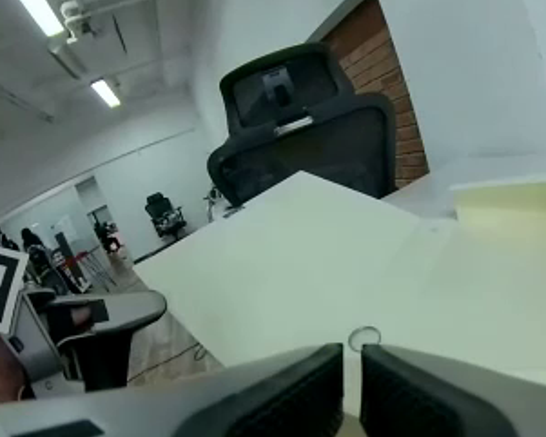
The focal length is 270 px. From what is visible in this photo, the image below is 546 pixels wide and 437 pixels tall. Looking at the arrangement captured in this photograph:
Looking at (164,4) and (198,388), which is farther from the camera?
(164,4)

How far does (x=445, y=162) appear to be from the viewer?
683mm

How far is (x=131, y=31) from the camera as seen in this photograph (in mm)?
2971

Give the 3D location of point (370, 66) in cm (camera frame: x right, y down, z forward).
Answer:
(39.9, -67.4, 104.2)

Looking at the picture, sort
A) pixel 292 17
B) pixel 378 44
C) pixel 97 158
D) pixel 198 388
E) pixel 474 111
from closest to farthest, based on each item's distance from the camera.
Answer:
pixel 198 388 < pixel 474 111 < pixel 378 44 < pixel 292 17 < pixel 97 158

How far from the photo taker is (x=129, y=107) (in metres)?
4.72

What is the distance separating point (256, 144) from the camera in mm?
673

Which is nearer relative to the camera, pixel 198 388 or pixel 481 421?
pixel 481 421

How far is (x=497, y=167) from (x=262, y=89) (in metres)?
0.57

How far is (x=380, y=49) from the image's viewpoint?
949 millimetres

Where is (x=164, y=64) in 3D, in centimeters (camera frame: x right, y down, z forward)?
(-181.6, -235.9, 403.3)

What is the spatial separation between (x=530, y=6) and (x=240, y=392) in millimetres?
720

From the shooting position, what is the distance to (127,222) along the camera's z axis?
16.491 feet

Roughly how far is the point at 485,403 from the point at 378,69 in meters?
1.24

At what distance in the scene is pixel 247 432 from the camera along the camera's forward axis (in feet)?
0.21

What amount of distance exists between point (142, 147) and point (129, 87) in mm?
1048

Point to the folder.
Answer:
(497, 262)

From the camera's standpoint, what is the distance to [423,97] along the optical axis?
0.66 meters
